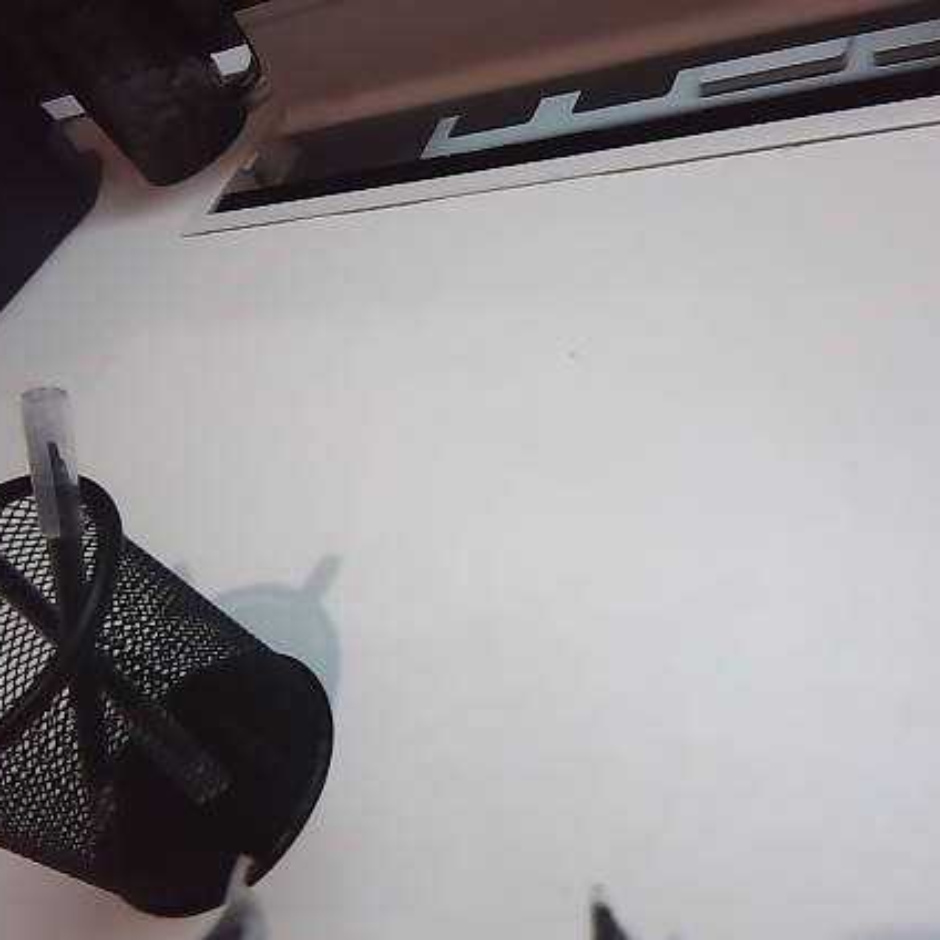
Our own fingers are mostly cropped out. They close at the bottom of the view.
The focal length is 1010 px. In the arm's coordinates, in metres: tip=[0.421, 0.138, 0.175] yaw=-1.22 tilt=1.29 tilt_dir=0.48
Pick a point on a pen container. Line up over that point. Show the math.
Pen container: pixel (72, 699)
Spot straight below the gripper: below the image
Gap right in the image ≈ -0.124 m
Gap up in the image ≈ 0.083 m
Image right, in the arm's axes = (cos(yaw), sin(yaw)) = (cos(-1.22), sin(-1.22)) = (0.344, -0.939)
Image up, in the arm's axes = (-sin(yaw), cos(yaw)) = (0.939, 0.344)
Move = gap right * image right + gap up * image up = -0.124 * (0.344, -0.939) + 0.083 * (0.939, 0.344) = (0.035, 0.145) m
Target = tip + move = (0.421, 0.138) + (0.035, 0.145) = (0.456, 0.283) m
Length of the move = sqrt(0.035^2 + 0.145^2) = 0.149 m
Lined up before moving (within 0.02 m)? 0.149 >= 0.02, so no
